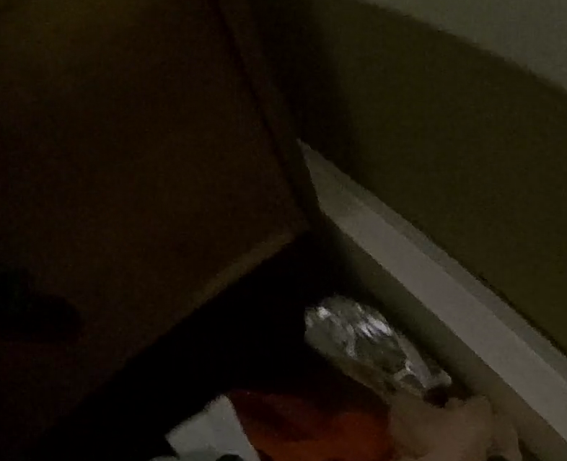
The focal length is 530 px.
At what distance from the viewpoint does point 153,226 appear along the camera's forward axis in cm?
47.3

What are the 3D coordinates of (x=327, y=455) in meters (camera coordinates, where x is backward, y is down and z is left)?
(-0.474, 0.208, -0.039)

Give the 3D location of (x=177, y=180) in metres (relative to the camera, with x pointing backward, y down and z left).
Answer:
(-0.463, -0.044, 0.091)

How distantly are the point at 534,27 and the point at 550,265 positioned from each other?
0.589ft

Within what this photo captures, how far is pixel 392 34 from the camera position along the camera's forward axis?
36.4 centimetres

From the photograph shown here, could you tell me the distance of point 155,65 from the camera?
1.299 feet

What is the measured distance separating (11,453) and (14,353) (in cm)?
14.7

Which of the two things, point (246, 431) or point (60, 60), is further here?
point (246, 431)

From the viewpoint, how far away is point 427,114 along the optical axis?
0.388 m

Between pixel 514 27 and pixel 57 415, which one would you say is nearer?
pixel 514 27

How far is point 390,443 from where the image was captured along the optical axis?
0.473 meters

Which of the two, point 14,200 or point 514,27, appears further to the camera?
point 14,200

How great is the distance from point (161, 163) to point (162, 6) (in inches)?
5.18

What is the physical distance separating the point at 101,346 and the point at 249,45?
1.020ft

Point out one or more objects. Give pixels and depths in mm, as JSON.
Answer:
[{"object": "baseboard", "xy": [450, 312], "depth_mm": 466}]

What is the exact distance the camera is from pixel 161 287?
51.6 cm

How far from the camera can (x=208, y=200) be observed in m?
0.490

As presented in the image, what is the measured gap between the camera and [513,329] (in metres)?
0.430
